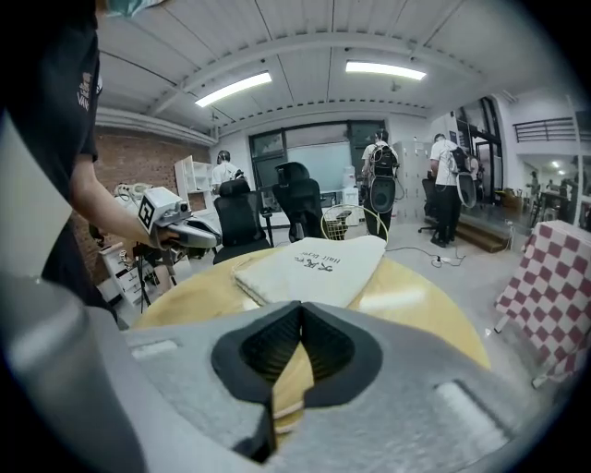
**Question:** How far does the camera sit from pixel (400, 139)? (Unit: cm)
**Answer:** roughly 261.8 cm

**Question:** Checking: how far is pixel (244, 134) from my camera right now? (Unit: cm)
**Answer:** roughly 306.2 cm

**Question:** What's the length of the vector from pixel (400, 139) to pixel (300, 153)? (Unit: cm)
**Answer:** roughly 258.0 cm

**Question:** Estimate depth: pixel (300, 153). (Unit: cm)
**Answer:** roughly 335.5 cm

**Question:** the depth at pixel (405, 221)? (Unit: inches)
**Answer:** roughly 107.9 in

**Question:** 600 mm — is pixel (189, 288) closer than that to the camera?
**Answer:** yes

